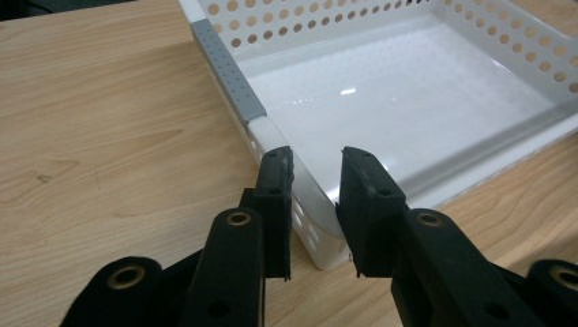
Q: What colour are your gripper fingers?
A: Black
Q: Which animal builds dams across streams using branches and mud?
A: The beaver
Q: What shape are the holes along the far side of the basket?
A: The holes are round.
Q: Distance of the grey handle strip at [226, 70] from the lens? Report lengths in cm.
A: Close to 13 cm.
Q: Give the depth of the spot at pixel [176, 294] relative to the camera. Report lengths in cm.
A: The depth is 6 cm.
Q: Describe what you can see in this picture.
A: Your open gripper is at the corner of an empty plastic basket that is resting on a wood-grain table.
